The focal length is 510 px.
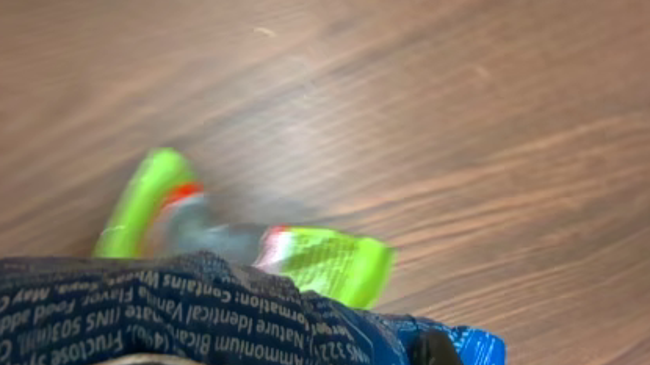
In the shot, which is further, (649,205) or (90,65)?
(649,205)

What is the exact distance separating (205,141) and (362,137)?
0.346 ft

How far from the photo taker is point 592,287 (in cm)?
37.7

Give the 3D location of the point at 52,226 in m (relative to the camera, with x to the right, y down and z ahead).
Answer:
(-0.170, 0.027, 0.310)

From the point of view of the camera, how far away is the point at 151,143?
1.064ft

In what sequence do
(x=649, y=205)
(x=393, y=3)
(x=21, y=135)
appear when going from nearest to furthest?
(x=21, y=135)
(x=393, y=3)
(x=649, y=205)

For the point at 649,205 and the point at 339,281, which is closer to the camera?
the point at 339,281

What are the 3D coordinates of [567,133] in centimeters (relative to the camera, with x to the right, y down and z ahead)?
(17.8, -3.6, 38.0)

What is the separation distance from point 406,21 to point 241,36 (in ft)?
0.38

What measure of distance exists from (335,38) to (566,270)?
23.4cm

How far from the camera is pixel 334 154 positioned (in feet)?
1.14

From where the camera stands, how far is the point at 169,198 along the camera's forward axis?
31.9 cm

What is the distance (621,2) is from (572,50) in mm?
59

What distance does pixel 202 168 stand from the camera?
0.33m

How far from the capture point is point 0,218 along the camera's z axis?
305mm

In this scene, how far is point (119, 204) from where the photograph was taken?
31.8 centimetres

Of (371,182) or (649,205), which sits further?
(649,205)

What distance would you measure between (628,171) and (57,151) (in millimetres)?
404

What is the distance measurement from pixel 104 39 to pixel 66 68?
3.0 cm

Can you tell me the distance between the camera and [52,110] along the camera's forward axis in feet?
1.03

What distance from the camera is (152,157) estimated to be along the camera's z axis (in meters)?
0.32

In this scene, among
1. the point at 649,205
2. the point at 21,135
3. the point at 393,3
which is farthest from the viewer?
the point at 649,205

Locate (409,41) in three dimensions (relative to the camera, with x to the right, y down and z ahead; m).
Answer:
(0.059, -0.100, 0.361)
